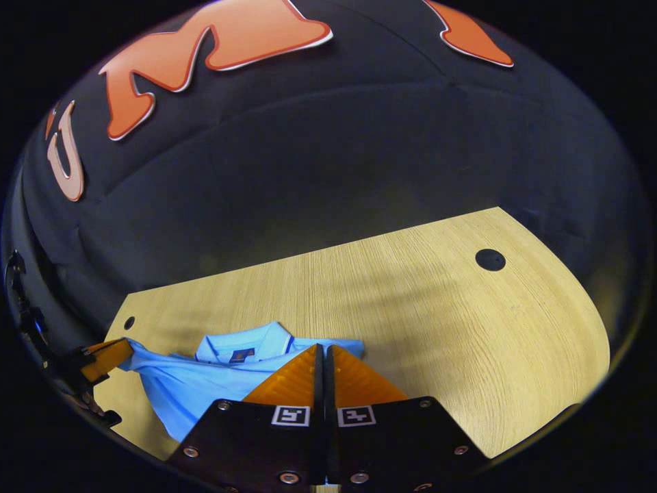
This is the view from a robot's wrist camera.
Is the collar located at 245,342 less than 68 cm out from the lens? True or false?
True.
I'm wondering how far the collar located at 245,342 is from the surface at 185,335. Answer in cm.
~14.1 cm.
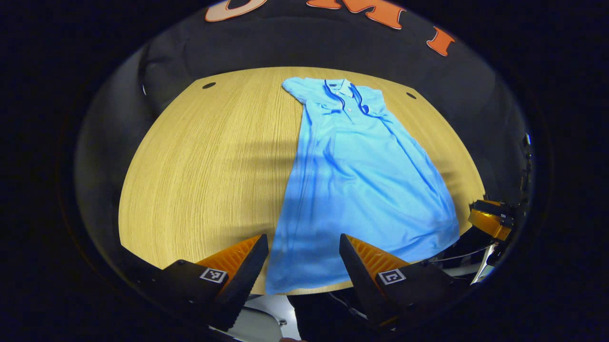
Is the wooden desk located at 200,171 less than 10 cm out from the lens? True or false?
False.
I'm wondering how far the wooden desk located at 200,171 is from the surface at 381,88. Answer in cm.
~65.5 cm.
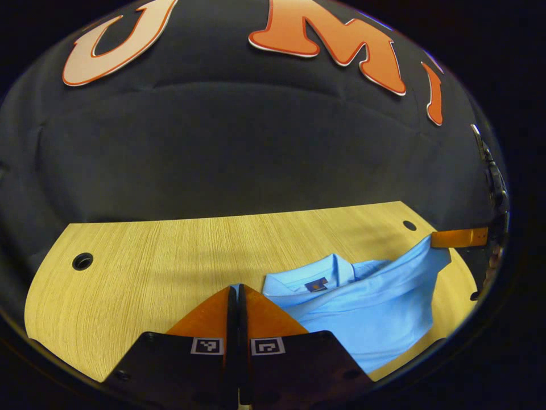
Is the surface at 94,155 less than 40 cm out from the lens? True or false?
True.
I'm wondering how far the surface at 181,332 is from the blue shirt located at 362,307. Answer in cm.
~26.8 cm.
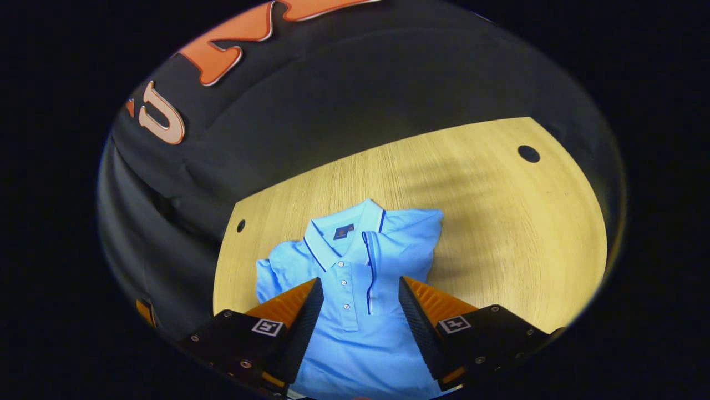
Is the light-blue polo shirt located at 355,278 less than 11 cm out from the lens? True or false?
False.
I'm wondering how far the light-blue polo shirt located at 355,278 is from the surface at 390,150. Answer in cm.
~30.5 cm.
